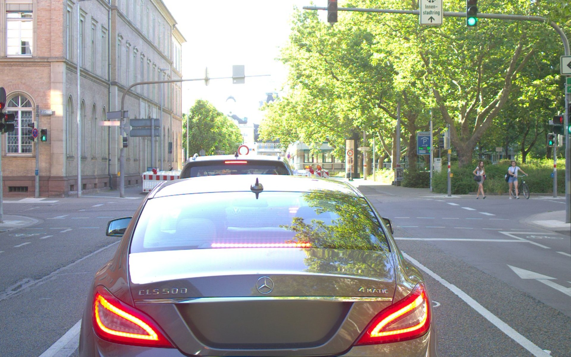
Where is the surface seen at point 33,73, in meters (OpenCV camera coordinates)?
(-10.86, -4.40, 44.30)

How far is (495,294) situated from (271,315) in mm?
7971

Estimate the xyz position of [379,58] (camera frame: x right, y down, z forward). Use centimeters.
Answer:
(614, -746, 6553)

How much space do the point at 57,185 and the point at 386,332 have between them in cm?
4101

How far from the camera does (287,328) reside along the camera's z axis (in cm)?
457

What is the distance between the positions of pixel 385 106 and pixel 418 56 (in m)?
19.1

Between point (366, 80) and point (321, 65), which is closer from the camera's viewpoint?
point (366, 80)

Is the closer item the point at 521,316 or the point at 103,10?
the point at 521,316

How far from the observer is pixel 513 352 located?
831cm

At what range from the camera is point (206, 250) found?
5165mm

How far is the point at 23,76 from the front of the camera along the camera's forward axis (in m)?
44.4

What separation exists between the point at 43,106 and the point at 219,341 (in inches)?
1625

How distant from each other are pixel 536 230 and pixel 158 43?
50594mm

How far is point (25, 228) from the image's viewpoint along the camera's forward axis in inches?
979

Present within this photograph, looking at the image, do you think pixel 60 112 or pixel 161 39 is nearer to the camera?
pixel 60 112

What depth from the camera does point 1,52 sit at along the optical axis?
4433 centimetres

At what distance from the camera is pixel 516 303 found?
11340 mm

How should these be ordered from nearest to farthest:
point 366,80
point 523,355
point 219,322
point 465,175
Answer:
point 219,322 → point 523,355 → point 465,175 → point 366,80

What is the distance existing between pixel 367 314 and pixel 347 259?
0.30 metres

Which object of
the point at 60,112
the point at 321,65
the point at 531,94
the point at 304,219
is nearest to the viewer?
the point at 304,219

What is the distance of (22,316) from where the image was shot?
10.4m

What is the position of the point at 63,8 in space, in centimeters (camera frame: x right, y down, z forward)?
(-955, -719, 4424)

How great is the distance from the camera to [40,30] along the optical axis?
44.7m
